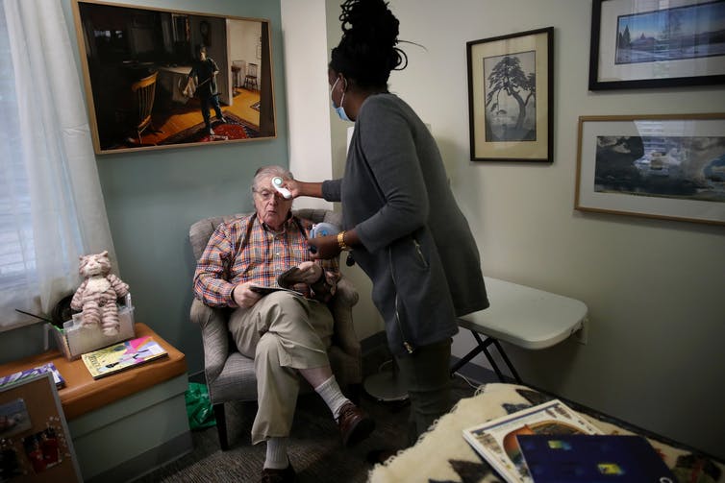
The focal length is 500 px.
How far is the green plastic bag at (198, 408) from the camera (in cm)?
230.1
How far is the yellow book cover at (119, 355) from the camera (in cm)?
195.0
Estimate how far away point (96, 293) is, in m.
1.984
